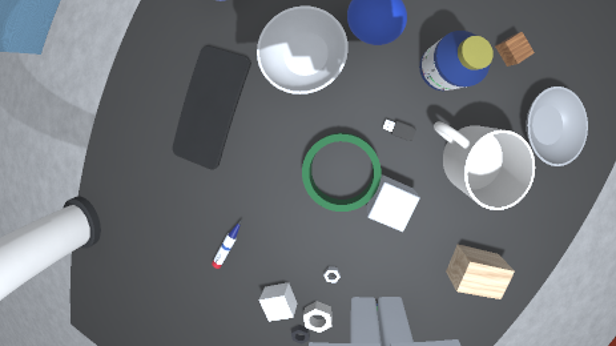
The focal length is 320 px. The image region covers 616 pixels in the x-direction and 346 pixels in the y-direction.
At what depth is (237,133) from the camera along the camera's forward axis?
0.40 meters

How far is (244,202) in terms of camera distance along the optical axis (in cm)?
41.9

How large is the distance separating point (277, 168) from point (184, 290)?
0.26 metres

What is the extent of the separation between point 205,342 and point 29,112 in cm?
154.8

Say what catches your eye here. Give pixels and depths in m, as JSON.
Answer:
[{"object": "USB stick", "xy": [399, 129], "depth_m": 0.364}, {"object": "mug", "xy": [488, 165], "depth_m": 0.360}, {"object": "nut", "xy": [331, 270], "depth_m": 0.410}, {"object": "bottle", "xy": [457, 61], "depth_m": 0.255}, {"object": "cube", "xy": [393, 204], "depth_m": 0.346}, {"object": "bowl", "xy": [302, 49], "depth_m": 0.367}]

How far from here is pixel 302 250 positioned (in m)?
0.42

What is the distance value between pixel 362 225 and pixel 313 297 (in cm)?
13.2

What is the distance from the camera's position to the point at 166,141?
0.42 meters

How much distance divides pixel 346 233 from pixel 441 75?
230 millimetres

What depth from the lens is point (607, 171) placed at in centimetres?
33.3

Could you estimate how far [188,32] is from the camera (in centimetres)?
38.5

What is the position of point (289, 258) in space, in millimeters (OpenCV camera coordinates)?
(-27, 117, 426)

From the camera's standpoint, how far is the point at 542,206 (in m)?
0.36

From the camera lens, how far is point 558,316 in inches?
39.75

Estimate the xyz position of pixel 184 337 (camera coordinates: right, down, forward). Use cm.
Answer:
(-22.8, 28.7, 48.8)
